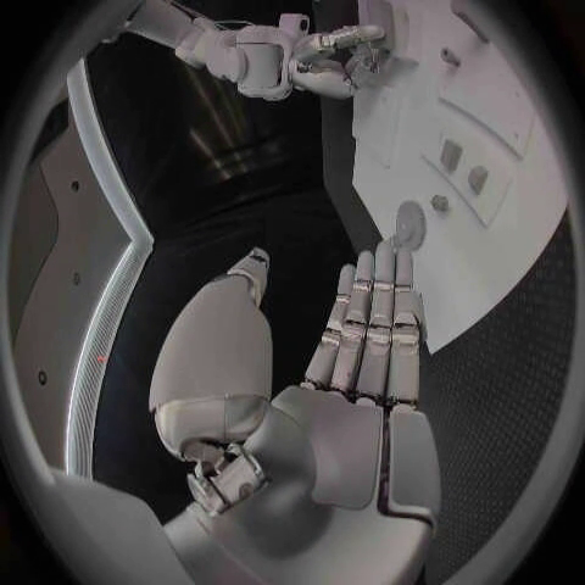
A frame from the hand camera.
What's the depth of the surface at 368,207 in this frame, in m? About 0.344 metres.
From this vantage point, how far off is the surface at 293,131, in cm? Roughly 95.2 centimetres.
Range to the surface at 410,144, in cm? The camera is 17.0 centimetres from the surface at 410,144.
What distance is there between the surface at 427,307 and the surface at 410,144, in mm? Straight line: 198 millimetres.
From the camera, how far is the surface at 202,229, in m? Somewhere near 1.340 metres.
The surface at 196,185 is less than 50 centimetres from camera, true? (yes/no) no
